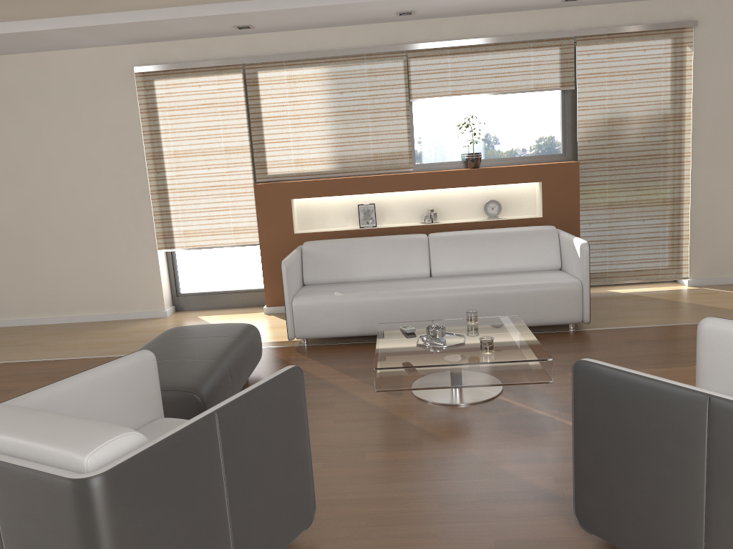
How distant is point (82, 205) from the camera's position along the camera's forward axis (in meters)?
5.95

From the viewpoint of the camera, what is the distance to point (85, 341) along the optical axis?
5401 mm

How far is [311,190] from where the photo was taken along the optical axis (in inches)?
225

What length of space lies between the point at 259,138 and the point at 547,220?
270 centimetres

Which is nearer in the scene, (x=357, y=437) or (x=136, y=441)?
(x=136, y=441)

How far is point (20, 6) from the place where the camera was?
4511mm

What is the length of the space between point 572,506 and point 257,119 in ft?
14.4

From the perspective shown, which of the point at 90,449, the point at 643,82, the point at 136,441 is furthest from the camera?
the point at 643,82

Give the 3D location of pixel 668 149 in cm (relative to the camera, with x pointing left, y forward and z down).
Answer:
(-266, 559, -110)

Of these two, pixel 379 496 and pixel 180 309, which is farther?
pixel 180 309

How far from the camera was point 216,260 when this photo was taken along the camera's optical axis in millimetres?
6241

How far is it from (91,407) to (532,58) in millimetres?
4668

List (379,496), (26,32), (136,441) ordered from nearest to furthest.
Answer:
(136,441), (379,496), (26,32)

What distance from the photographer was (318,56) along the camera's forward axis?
5571mm

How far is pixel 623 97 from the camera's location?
18.2 feet

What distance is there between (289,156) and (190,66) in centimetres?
117

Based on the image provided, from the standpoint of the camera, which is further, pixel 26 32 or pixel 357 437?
pixel 26 32

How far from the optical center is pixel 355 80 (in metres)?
5.61

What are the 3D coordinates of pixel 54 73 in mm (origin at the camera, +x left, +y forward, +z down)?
(2818, 5739, -1822)

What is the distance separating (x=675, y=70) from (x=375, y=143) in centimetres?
266

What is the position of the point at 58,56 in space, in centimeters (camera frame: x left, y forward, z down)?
(277, 571, -196)

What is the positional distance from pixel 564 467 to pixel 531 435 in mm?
327

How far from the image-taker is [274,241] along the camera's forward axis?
19.1ft
